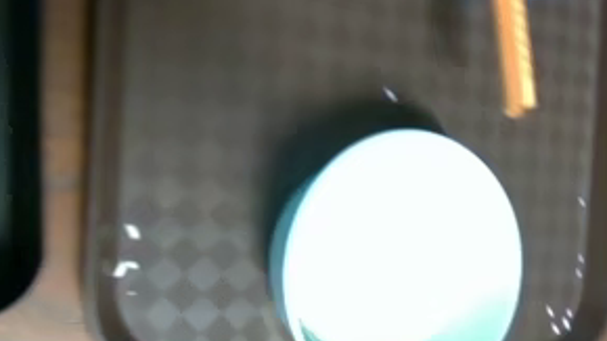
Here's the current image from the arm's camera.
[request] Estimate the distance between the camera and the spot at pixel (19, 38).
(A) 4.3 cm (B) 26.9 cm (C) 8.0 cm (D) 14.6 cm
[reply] B
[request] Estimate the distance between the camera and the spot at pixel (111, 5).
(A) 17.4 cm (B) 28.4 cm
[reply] B
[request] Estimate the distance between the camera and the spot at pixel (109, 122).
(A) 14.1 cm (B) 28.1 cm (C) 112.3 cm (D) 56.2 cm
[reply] B
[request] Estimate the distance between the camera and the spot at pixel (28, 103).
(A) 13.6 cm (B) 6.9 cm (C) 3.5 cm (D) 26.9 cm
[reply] D
